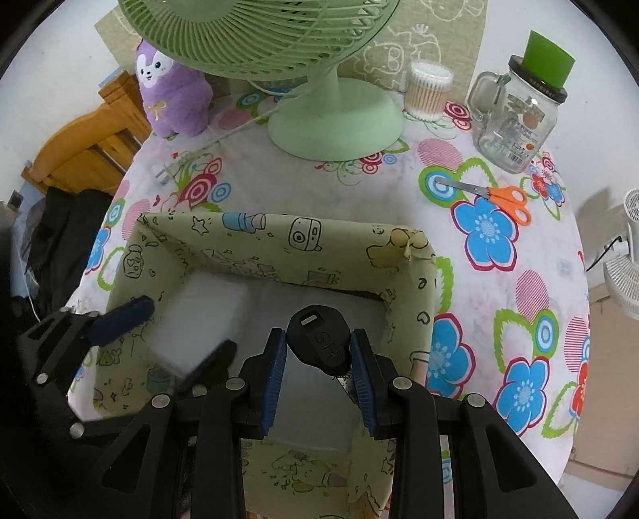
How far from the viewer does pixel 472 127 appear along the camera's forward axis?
266mm

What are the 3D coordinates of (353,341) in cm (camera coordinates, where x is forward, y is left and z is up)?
(10.4, -1.5, -3.6)

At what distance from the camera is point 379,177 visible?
245 millimetres

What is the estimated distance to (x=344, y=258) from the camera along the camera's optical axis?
0.13 metres

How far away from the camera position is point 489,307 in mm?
185

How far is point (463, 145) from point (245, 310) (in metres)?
0.31

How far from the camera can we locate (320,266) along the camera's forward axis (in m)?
0.15

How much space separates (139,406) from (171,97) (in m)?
0.37

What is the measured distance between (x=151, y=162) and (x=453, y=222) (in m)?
0.43

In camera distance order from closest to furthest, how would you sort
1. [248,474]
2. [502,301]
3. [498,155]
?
[248,474] < [502,301] < [498,155]

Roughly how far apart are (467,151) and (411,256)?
239mm

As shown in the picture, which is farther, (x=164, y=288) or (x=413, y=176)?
(x=413, y=176)

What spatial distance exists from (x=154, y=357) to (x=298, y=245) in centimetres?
15.3

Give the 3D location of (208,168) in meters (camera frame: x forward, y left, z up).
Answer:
(0.284, 0.142, 0.119)

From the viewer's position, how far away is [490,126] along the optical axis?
208 millimetres

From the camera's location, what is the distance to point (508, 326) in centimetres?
17.6

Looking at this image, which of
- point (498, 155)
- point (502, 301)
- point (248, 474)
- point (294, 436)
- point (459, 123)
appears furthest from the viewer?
point (459, 123)

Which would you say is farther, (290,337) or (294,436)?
(294,436)

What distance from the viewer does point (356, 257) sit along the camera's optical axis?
0.13 metres

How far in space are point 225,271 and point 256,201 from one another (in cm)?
9.5

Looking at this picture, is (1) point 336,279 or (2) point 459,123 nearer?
(1) point 336,279

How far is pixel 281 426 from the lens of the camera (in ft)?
0.53

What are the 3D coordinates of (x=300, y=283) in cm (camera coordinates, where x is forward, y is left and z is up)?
(18.6, 1.4, -1.8)
